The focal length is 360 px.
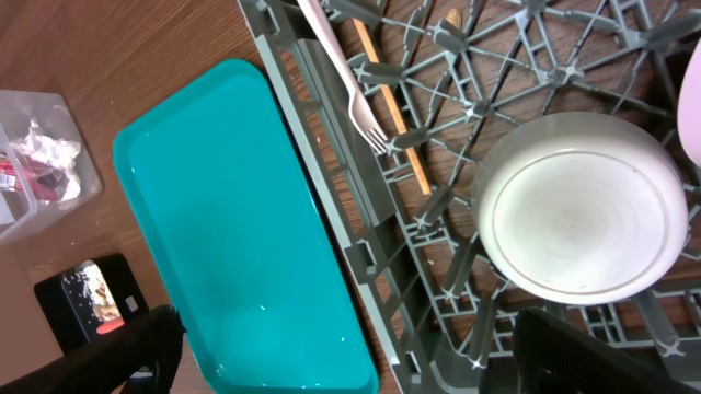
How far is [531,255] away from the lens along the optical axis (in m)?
0.203

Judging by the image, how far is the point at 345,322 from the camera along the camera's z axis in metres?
0.399

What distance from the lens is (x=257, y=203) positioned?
0.414m

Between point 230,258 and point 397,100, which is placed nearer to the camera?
point 397,100

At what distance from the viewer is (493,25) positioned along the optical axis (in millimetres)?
254

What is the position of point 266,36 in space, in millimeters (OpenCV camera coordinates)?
(-56, -110, 244)

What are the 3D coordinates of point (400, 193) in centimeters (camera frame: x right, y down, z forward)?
(4.9, -0.2, 33.0)

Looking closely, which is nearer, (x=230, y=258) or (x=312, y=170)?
(x=312, y=170)

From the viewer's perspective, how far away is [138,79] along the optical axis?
18.04 inches

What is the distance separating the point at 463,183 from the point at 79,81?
1.839 ft

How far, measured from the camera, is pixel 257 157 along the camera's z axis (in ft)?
1.304

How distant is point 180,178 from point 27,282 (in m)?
0.610

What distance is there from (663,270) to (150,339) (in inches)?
9.02

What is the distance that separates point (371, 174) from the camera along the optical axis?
300 millimetres

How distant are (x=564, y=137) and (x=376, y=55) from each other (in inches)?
6.21

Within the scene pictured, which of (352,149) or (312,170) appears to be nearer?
(312,170)

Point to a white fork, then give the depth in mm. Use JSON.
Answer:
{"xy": [348, 81], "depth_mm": 294}

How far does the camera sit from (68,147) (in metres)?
0.534
